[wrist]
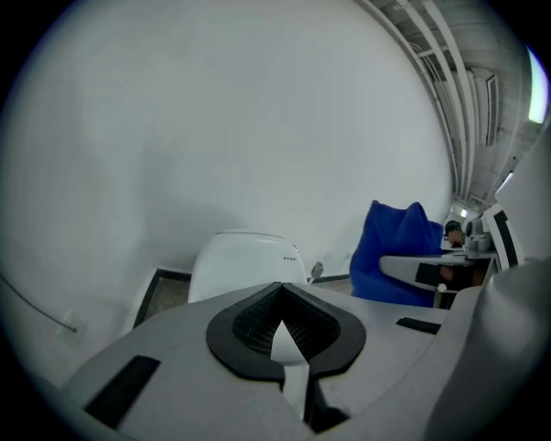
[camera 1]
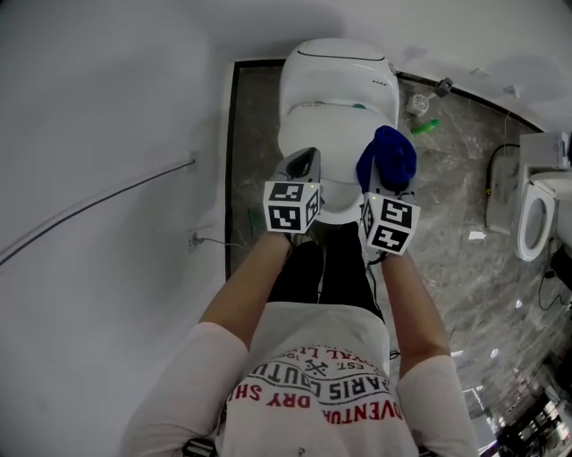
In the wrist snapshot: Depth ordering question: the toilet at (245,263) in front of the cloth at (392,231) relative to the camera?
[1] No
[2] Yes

1

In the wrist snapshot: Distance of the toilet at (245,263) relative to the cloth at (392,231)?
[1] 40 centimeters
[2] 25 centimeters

1

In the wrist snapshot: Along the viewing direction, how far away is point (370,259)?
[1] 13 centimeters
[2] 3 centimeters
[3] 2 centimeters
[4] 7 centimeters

1

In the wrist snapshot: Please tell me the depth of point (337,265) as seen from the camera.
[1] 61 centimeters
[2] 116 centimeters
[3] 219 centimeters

2

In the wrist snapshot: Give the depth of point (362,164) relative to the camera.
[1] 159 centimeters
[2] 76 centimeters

2

